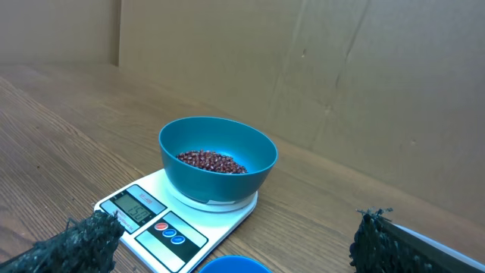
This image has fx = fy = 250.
Could you tell me the side and height adjustment to line the gripper up with the white scale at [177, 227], in mm?
left by 78 millimetres and down by 157 millimetres
The blue bowl at [217, 135] — left of the gripper or not?
yes
What's the approach-axis offset to the white scale from the fingertips, in mm?
154 millimetres
How far away along the pointing direction is the blue bowl at [217, 135] from the gripper fingertips, in mm?
317 millimetres
